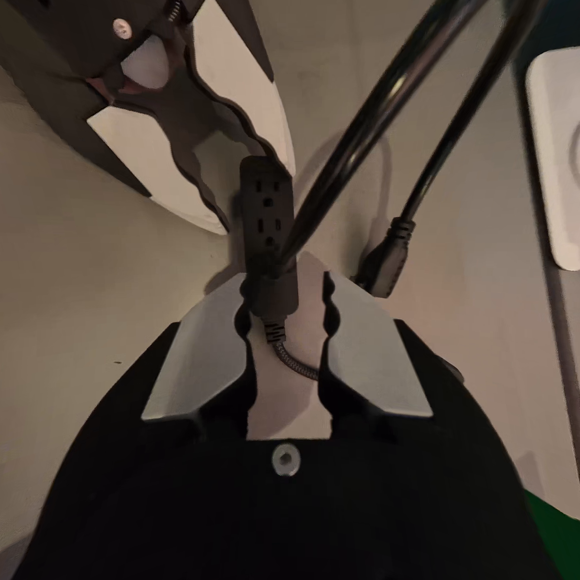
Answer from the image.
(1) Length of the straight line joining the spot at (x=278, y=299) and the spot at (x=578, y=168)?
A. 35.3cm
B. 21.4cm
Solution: A. 35.3cm
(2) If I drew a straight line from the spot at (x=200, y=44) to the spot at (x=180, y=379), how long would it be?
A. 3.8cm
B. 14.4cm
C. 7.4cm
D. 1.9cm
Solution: B. 14.4cm
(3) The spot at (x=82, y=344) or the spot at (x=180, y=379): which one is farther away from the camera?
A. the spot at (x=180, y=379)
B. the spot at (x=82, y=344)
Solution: B. the spot at (x=82, y=344)
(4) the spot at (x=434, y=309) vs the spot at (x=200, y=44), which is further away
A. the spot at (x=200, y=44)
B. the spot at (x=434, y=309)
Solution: B. the spot at (x=434, y=309)
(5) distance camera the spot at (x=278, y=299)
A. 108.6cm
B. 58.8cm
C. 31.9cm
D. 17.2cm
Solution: D. 17.2cm
